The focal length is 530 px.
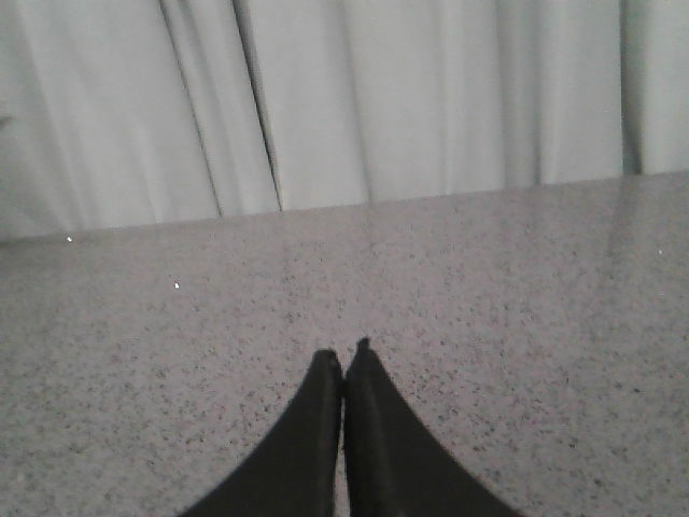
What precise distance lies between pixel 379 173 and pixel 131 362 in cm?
36.0

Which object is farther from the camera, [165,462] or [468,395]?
[468,395]

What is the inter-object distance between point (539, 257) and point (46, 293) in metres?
0.438

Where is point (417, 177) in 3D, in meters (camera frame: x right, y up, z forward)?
(0.084, 0.070, 0.620)

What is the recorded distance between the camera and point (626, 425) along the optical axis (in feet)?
0.879

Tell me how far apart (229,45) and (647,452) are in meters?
0.489

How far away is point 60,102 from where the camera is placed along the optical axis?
568 millimetres

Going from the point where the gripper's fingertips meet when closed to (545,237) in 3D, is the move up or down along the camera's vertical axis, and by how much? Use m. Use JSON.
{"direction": "up", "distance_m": 0.033}

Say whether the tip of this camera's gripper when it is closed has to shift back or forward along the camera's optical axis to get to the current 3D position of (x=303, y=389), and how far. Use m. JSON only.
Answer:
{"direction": "back", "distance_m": 0.023}

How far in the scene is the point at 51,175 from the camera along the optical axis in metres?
0.601

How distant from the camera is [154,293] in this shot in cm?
46.3

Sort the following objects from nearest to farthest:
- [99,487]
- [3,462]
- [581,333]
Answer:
1. [99,487]
2. [3,462]
3. [581,333]

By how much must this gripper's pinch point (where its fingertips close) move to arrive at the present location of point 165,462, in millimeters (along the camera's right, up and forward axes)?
(-93, -84, 162)

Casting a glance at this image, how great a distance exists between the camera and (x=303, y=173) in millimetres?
599

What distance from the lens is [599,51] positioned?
558mm

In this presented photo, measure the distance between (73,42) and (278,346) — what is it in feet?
1.304

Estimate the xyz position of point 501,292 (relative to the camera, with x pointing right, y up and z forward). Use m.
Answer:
(0.117, -0.042, 0.401)

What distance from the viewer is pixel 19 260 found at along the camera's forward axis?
570 mm

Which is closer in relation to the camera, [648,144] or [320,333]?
[320,333]

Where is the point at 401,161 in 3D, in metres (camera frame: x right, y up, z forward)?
(0.065, 0.089, 0.618)

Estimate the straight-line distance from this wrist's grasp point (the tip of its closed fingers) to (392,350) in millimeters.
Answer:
237

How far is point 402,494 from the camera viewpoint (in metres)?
0.065

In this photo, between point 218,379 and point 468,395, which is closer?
point 468,395

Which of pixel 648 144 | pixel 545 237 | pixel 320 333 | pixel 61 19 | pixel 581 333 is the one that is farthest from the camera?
pixel 648 144

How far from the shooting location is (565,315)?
36.5cm

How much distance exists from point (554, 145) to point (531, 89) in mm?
67

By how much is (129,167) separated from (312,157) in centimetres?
20.5
